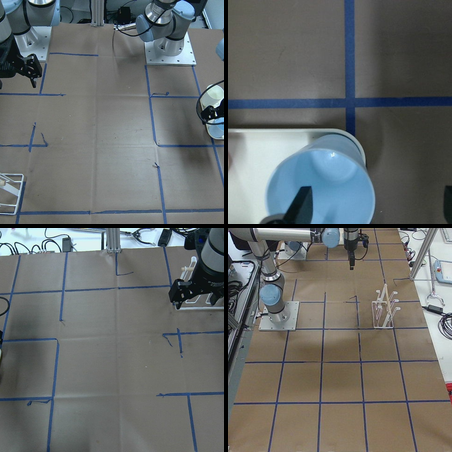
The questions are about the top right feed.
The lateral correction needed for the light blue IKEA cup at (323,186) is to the left.
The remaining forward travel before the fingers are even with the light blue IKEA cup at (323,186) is 61 millimeters.
